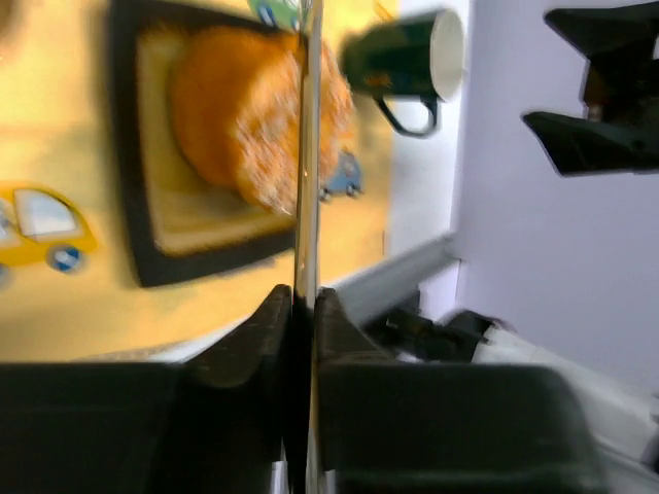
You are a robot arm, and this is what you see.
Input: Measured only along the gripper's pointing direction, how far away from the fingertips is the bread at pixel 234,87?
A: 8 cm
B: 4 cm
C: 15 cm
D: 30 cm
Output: C
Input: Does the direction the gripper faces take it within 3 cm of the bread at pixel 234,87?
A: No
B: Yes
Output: A
